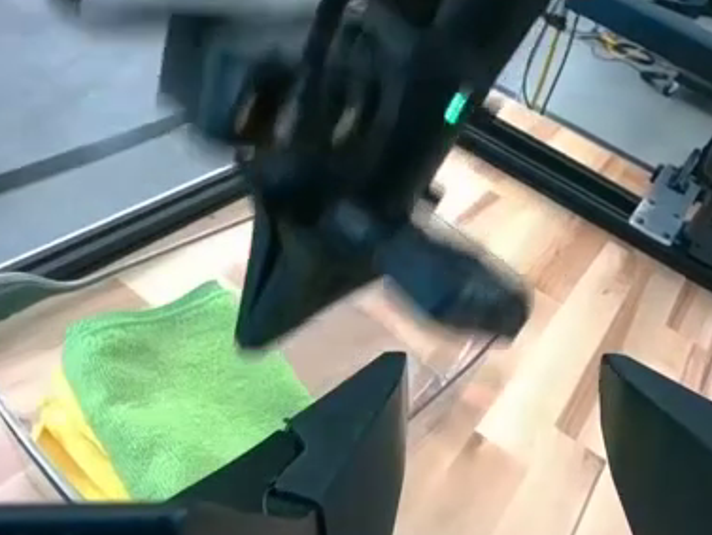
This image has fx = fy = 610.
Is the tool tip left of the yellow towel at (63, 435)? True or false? False
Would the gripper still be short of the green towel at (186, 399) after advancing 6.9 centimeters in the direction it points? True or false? True
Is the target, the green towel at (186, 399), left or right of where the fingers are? Left
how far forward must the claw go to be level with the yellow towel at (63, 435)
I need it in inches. 6.0 inches
